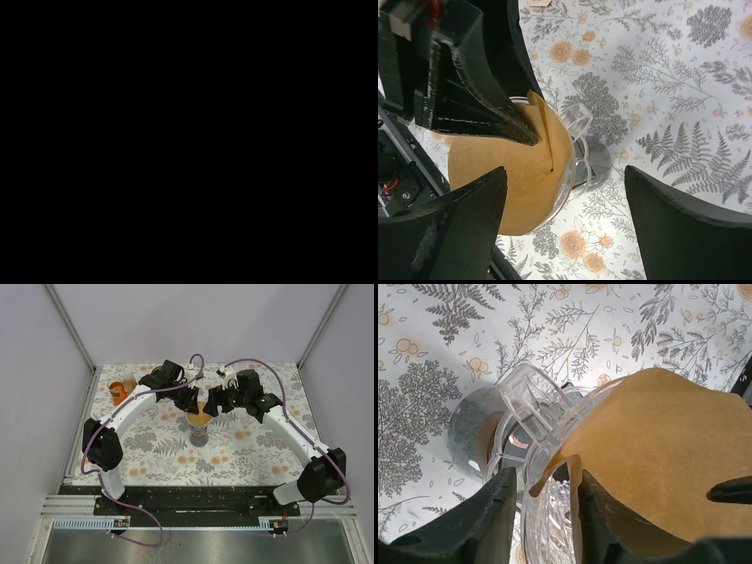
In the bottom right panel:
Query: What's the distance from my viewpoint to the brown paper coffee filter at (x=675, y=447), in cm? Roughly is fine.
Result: Around 16 centimeters.
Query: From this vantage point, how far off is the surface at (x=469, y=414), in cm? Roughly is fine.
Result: About 31 centimeters from the camera.
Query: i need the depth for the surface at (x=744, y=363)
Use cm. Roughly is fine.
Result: It's about 46 centimeters away.
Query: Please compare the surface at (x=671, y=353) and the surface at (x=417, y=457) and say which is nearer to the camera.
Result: Going with the surface at (x=417, y=457).
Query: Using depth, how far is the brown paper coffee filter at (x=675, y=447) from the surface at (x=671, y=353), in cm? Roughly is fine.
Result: roughly 28 centimeters
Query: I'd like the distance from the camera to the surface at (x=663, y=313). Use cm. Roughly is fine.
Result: Roughly 39 centimeters.
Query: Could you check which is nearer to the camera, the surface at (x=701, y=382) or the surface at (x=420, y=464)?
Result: The surface at (x=420, y=464) is the nearer one.
